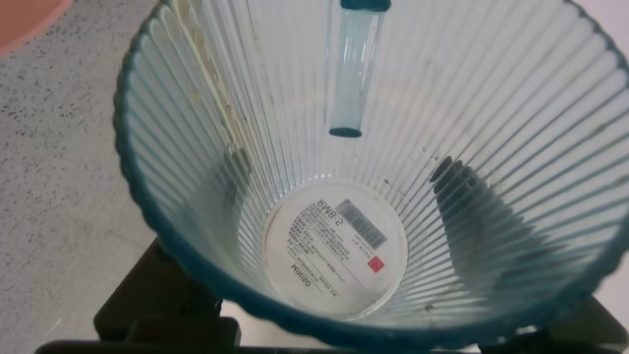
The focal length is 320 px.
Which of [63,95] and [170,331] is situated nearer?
[170,331]

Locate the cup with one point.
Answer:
(363, 168)

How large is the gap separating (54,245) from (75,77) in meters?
0.177

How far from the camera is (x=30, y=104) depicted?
209 mm

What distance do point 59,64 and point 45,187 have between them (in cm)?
10.6

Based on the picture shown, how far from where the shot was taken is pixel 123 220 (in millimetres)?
437

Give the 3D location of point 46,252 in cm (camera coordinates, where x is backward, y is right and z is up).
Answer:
(-30.2, -25.4, -6.9)

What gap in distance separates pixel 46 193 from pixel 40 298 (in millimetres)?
146

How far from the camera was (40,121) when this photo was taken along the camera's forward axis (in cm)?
22.3

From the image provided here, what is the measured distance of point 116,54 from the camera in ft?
0.865

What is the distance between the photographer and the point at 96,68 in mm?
250

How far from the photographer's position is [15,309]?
29.9 cm

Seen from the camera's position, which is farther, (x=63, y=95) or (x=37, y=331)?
(x=37, y=331)

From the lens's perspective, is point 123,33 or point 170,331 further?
point 123,33

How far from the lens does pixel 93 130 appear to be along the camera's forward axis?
28.3 centimetres

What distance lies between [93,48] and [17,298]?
24.2 centimetres

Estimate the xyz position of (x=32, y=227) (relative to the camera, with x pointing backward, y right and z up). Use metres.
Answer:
(-0.268, -0.237, -0.040)

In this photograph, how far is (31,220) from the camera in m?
0.262
